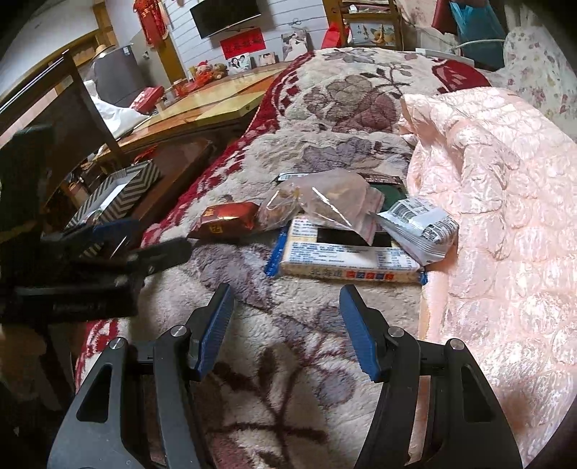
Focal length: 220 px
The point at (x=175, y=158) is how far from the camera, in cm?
Roughly 39 cm.
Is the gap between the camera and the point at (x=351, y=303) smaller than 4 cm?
No.
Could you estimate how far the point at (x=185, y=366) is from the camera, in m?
Roughly 0.06 m.
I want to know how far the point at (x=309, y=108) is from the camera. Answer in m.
Roughly 0.37 m.
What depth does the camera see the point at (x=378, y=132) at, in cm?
Roughly 32 cm.
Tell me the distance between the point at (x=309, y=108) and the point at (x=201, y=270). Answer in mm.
Roughly 350 mm.
